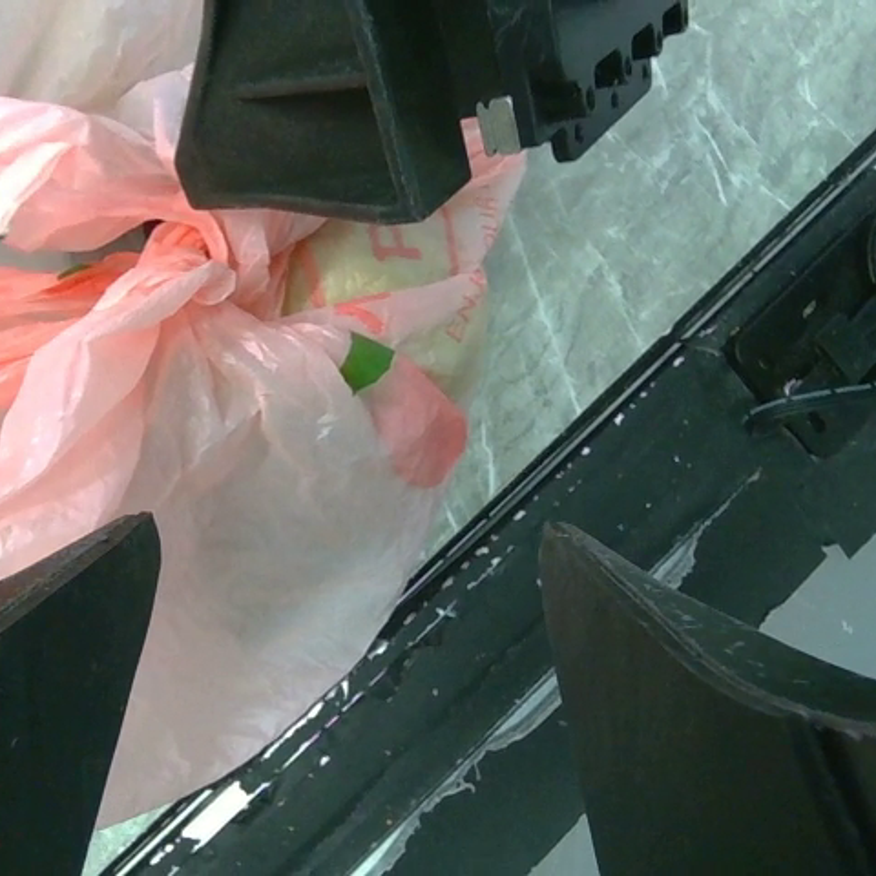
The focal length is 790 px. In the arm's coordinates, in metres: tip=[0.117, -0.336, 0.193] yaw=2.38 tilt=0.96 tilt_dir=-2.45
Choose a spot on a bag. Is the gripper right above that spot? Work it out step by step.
Bag: pixel (234, 424)
Spot straight below the gripper: (315, 522)
Offset right in the image ≈ -0.021 m
Offset up in the image ≈ 0.024 m
Image right, in the arm's axes = (cos(yaw), sin(yaw)) = (cos(2.38), sin(2.38)) = (-0.724, 0.690)
Image up, in the arm's axes = (-sin(yaw), cos(yaw)) = (-0.690, -0.724)
Move = offset right * image right + offset up * image up = -0.021 * (-0.724, 0.690) + 0.024 * (-0.690, -0.724) = (-0.001, -0.032) m
New position = tip + move = (0.117, -0.336) + (-0.001, -0.032) = (0.116, -0.368) m
Length of the move = sqrt((-0.001)^2 + (-0.032)^2) = 0.032 m
Lined up (within 0.02 m)? 0.032 >= 0.02, so no
